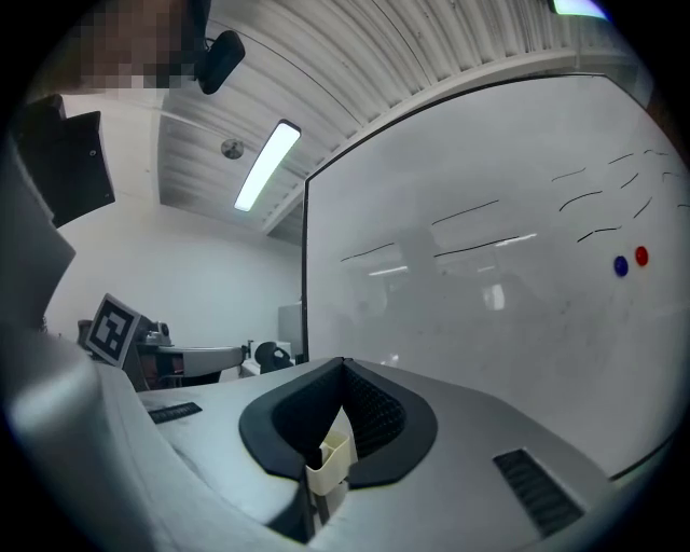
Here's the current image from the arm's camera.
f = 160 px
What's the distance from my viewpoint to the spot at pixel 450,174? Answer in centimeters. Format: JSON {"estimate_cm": 26.1}
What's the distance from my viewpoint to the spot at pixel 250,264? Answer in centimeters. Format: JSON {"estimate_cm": 262.3}
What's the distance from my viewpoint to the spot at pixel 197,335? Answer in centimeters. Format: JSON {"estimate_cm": 181.7}
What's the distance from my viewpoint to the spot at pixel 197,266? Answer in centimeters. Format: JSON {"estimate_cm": 201.5}
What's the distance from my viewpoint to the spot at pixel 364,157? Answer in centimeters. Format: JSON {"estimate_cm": 41.4}
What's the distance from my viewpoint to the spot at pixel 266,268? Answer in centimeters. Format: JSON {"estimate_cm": 281.1}
